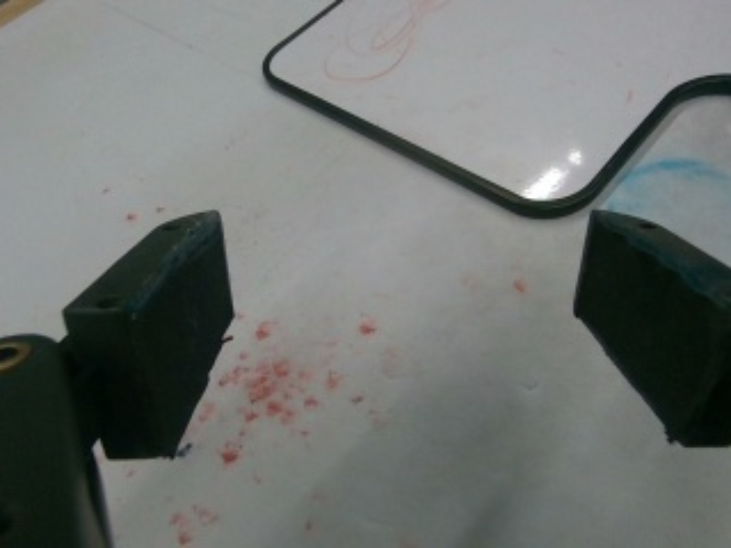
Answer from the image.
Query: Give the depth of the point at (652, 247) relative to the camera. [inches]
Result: Roughly 3.4 inches.
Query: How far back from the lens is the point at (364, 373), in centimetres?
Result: Roughly 13.8 centimetres.
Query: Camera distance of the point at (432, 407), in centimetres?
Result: Roughly 12.8 centimetres.
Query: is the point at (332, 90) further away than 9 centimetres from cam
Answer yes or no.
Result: Yes.
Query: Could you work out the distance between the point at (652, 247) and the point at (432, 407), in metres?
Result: Roughly 0.067 metres.
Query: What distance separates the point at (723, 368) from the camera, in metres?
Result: Roughly 0.073 metres.
